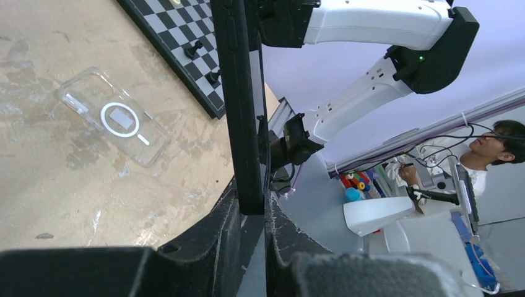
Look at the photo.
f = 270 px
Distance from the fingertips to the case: 33.6 cm.
